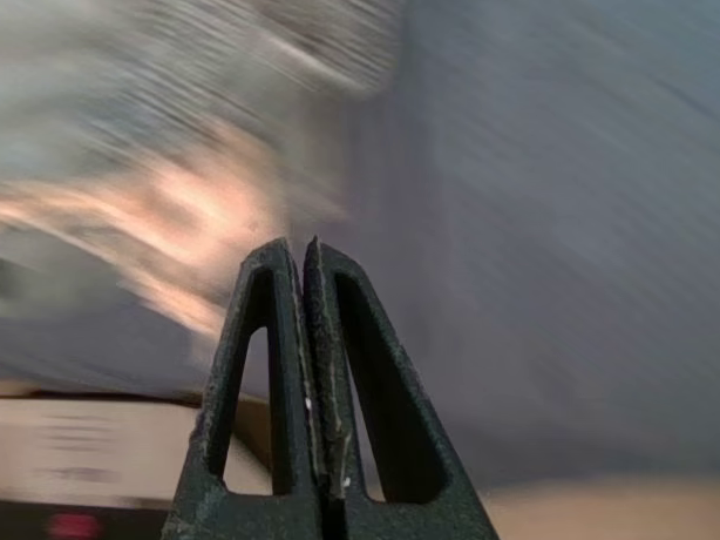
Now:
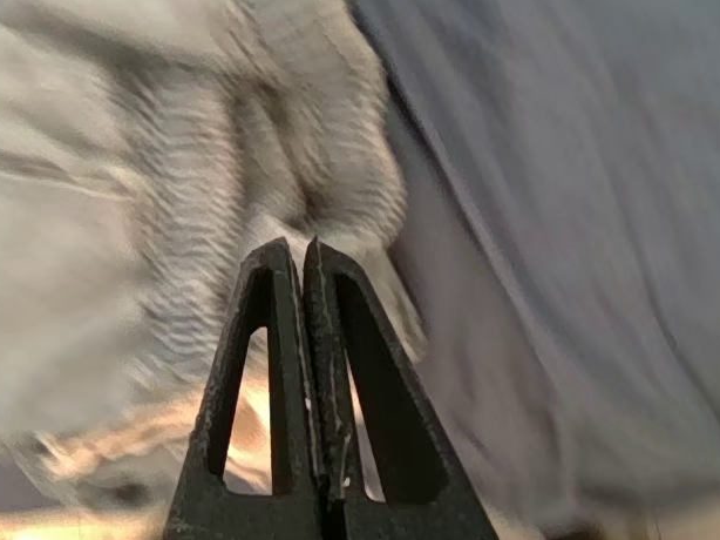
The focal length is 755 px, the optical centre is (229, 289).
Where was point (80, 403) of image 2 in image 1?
[15, 154]
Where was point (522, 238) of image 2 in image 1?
[457, 137]
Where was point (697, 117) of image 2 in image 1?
[614, 84]
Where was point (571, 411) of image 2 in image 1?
[447, 295]
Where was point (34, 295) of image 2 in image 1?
[2, 36]
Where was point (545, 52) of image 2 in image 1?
[520, 0]
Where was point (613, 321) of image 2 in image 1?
[505, 225]
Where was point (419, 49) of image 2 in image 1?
out of view
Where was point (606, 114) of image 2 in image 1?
[551, 60]
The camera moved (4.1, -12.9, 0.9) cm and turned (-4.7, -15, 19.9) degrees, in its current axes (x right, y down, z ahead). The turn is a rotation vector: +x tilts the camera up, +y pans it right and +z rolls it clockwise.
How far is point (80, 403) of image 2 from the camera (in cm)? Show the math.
Same point in image 1: (15, 154)
Lens distortion: small
Corrected for the turn = (15, 154) rotated by (4.7, 15, -19.9) degrees = (171, 143)
Shift in y = 143 - 403 = -260 px
Pixels from centre = 143 - 289 = -146 px
Depth = (focal length * move down - pixels from centre * move ahead) / shift = (755 * (-12.9) - (-146) * 0.9) / (-260) = (-9739.5 - (-131.4)) / (-260) = -9608.1 / (-260) = 37.0 cm
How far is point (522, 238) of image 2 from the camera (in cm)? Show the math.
Same point in image 1: (457, 137)
Lens distortion: small
Corrected for the turn = (457, 137) rotated by (4.7, 15, -19.9) degrees = (611, -66)
Shift in y = -66 - 238 = -304 px
Pixels from centre = -66 - 289 = -355 px
Depth = (focal length * move down - pixels from centre * move ahead) / shift = (755 * (-12.9) - (-355) * 0.9) / (-304) = (-9739.5 - (-319.5)) / (-304) = -9420 / (-304) = 31.0 cm
